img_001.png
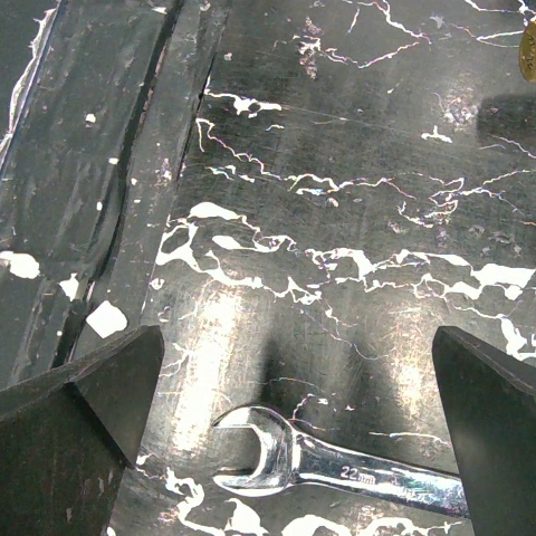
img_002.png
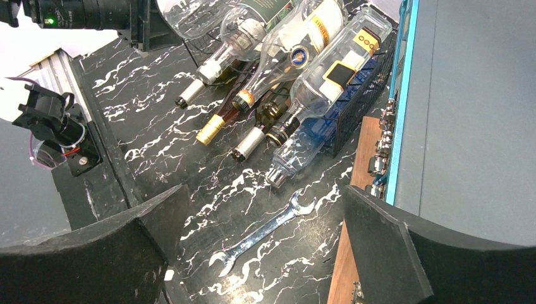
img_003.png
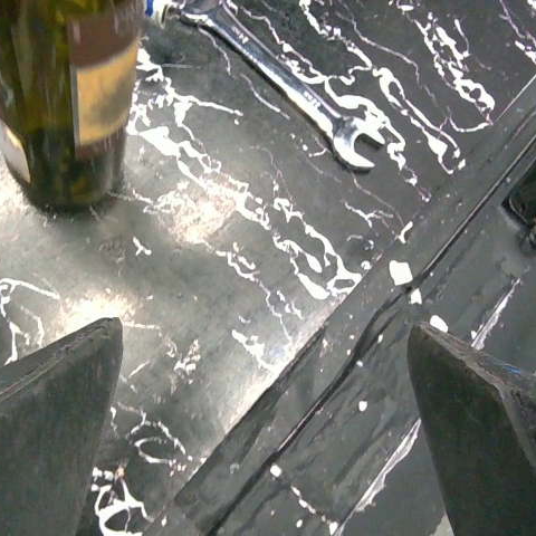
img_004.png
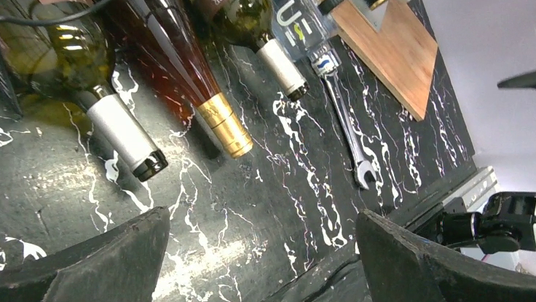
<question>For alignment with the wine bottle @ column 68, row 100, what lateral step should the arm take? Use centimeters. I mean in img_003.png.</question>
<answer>left: 9.0</answer>
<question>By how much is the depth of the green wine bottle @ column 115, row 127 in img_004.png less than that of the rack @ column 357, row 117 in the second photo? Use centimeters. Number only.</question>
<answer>29.1</answer>
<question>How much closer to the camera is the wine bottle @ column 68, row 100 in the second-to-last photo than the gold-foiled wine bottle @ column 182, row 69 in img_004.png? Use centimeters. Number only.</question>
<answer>7.3</answer>
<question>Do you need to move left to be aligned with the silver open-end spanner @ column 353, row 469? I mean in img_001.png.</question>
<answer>no</answer>
